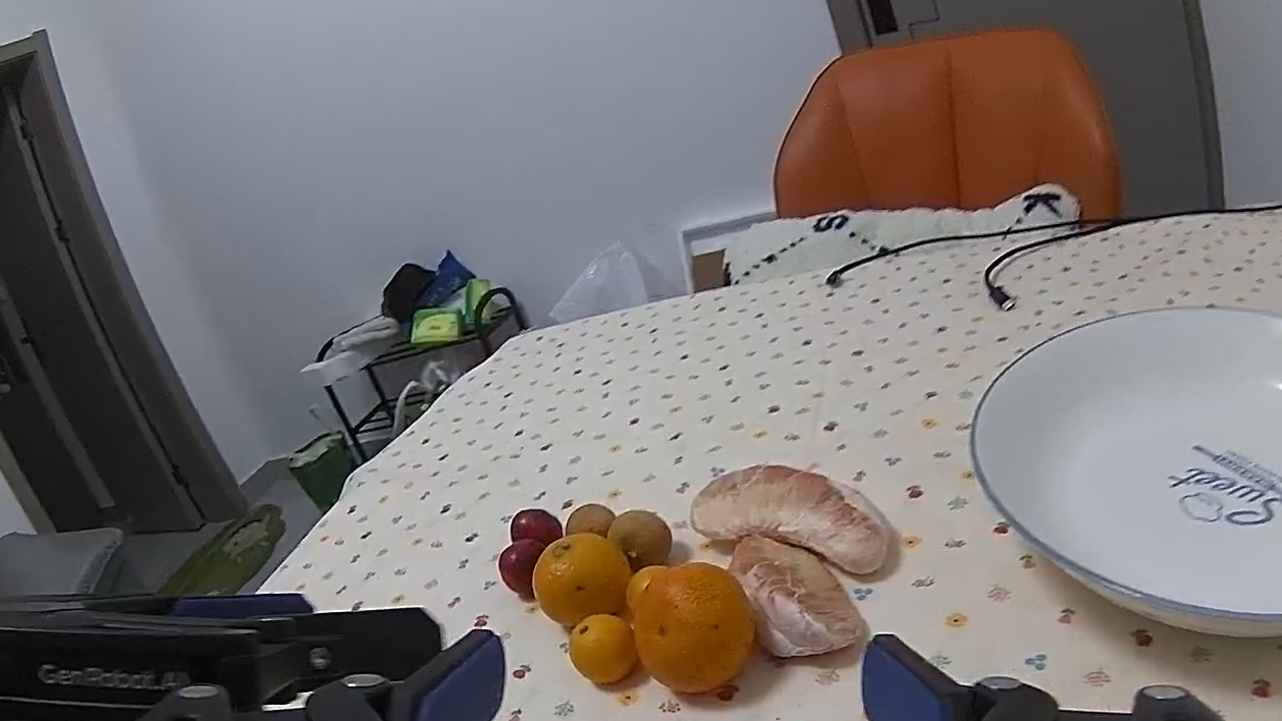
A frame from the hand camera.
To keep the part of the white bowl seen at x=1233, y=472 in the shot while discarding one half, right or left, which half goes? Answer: Left
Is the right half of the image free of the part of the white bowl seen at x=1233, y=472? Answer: No
